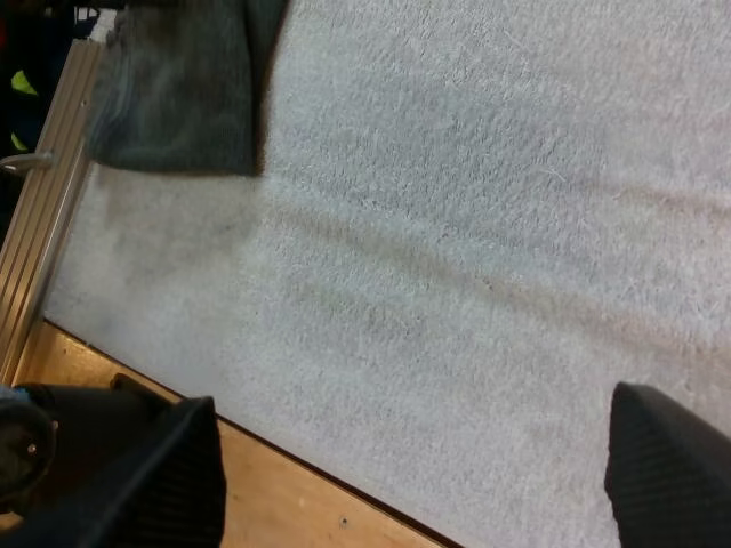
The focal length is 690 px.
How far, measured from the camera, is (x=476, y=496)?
0.348m

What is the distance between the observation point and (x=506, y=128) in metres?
0.367

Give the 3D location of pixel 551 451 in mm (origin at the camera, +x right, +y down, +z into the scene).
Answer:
(83, 79, 329)

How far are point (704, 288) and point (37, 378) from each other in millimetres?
516

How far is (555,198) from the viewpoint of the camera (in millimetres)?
347

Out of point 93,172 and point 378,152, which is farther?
point 93,172

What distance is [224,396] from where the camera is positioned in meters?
0.455

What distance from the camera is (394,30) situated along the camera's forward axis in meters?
0.419

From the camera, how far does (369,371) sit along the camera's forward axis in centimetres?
39.5

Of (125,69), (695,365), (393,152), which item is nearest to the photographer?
(695,365)

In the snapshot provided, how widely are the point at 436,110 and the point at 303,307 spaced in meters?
0.143

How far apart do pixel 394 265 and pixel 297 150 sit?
0.113 m

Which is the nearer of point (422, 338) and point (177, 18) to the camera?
point (422, 338)

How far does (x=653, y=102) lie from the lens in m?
0.326

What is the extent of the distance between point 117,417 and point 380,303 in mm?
202

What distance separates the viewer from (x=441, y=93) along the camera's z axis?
15.51 inches

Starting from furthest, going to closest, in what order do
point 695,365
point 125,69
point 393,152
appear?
point 125,69, point 393,152, point 695,365

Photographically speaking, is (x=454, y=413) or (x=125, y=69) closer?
(x=454, y=413)

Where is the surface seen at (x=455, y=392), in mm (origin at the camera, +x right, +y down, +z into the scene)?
(42, 56, 362)

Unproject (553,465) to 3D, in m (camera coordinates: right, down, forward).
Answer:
(0.084, 0.085, 0.328)

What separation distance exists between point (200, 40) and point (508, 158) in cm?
25.2

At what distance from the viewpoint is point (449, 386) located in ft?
1.196

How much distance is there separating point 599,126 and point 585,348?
0.354ft
